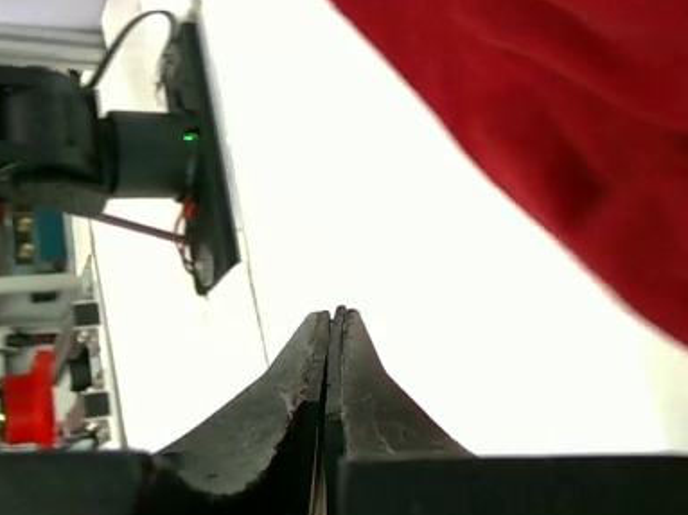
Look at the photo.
As far as I can tell, the red cloth at 681,29 is 144mm from the camera.
The point at 530,406 appears at a camera distance of 239mm.
Seen from the camera, the point at 176,401 lies at a depth of 628mm.
The distance from the camera to the point at 133,13 minus the distance to the point at 288,296 comes out to 268mm.
The range from the camera to the point at 458,237 is 268mm.
In camera coordinates, the point at 433,340 has a depth of 287mm.
